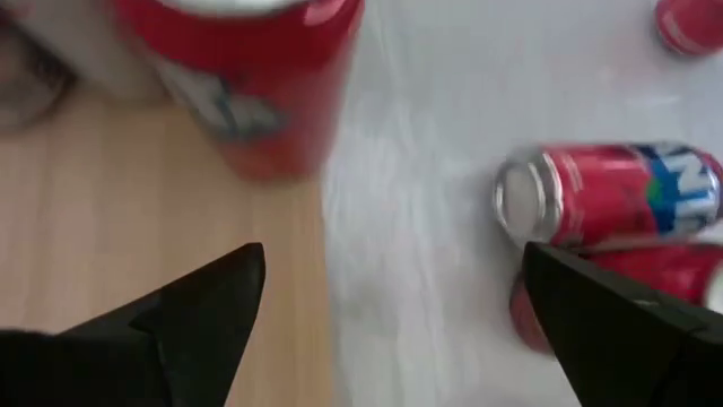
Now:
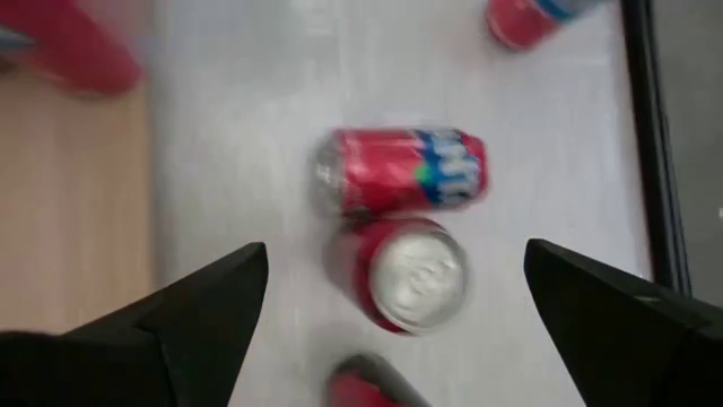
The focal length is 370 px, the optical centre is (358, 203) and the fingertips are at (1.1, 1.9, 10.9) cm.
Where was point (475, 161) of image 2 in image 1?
[712, 177]
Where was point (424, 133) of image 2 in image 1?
[645, 149]
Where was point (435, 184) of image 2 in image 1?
[669, 207]
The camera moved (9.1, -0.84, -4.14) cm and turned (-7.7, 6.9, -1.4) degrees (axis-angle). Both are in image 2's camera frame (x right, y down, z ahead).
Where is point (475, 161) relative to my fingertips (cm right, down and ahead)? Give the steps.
In image 1: (712, 177)
Lens distortion: small
With the camera's turn undone = (712, 177) rotated by (7.7, -6.9, 1.4) degrees = (641, 139)
Parallax in x = 641 − 475 = 166 px
Pixels from centre = 641 − 358 = 283 px
Depth = (focal length × move right − pixels from centre × move ahead) ÷ parallax = (370 × 9.1 − 283 × (-4.14)) ÷ 166 = (3367 − (-1171.62)) ÷ 166 = 4538.62 ÷ 166 = 27.3 cm
Right of the camera = (x − centre x) × depth ÷ focal length = (475 − 358) × 27.3 ÷ 370 = 8.6 cm
Down from the camera = (y − centre y) × depth ÷ focal length = (161 − 203) × 27.3 ÷ 370 = -3.1 cm
Offset = (right, down, depth) − fingertips = (8.6, -3.1, 27.3) − (1.1, 1.9, 10.9) = (7.5, -5.0, 16.4) cm
Between the fingers? no
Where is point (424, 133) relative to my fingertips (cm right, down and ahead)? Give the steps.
In image 1: (645, 149)
Lens distortion: small
With the camera's turn undone = (645, 149) rotated by (7.7, -6.9, 1.4) degrees = (587, 110)
Parallax in x = 587 − 424 = 163 px
Pixels from centre = 587 − 358 = 229 px
Depth = (focal length × move right − pixels from centre × move ahead) ÷ parallax = (370 × 9.1 − 229 × (-4.14)) ÷ 163 = (3367 − (-948.06)) ÷ 163 = 4315.06 ÷ 163 = 26.5 cm
Right of the camera = (x − centre x) × depth ÷ focal length = (424 − 358) × 26.5 ÷ 370 = 4.7 cm
Down from the camera = (y − centre y) × depth ÷ focal length = (133 − 203) × 26.5 ÷ 370 = -5.0 cm
Offset = (right, down, depth) − fingertips = (4.7, -5.0, 26.5) − (1.1, 1.9, 10.9) = (3.6, -6.9, 15.6) cm
Between the fingers? no
